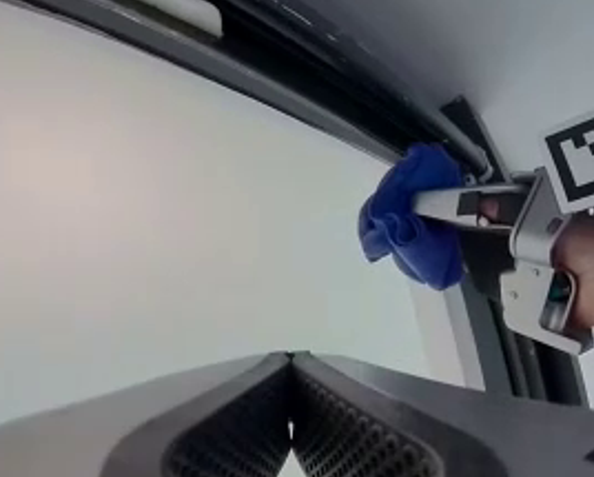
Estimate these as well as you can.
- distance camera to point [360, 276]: 32.2 centimeters
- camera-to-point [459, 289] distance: 39.1 centimeters
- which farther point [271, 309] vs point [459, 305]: point [459, 305]
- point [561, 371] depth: 31.8 centimeters
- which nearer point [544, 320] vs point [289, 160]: point [544, 320]
